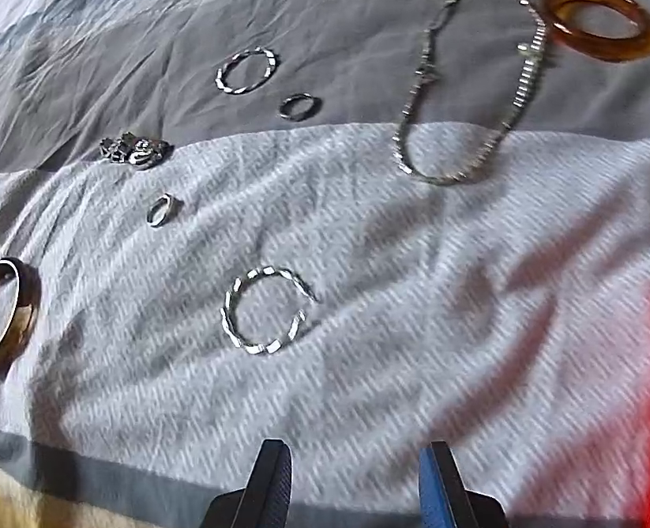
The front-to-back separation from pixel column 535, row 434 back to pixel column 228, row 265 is 64 millimeters.
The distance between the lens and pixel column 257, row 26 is 310 millimeters.
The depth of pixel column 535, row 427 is 162 millimeters.
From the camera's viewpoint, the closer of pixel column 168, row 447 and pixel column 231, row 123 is pixel column 168, row 447.
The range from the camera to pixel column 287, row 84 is 273 millimeters.
